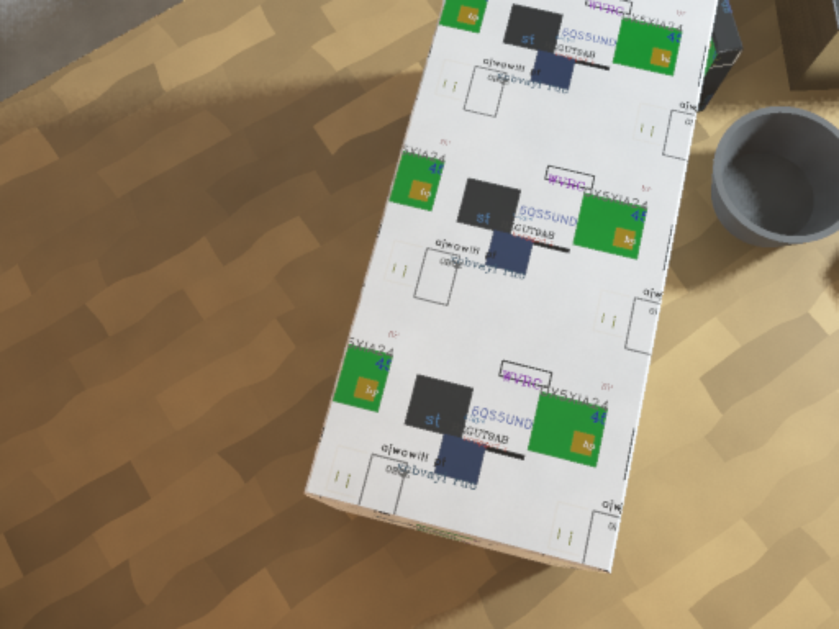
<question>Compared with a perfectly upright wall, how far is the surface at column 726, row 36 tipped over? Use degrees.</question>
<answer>90 degrees</answer>
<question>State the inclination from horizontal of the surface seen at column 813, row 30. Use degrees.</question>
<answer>90 degrees</answer>
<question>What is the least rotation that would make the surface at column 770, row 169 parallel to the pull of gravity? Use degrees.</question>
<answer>90 degrees</answer>
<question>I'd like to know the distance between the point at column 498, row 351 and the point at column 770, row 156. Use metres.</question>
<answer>0.210 metres</answer>
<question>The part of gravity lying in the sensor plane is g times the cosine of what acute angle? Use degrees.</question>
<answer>75 degrees</answer>
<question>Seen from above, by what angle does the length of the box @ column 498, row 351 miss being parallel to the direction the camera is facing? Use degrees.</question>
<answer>15 degrees</answer>
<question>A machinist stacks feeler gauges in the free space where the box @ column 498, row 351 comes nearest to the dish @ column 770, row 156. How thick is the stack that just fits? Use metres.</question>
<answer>0.028 metres</answer>
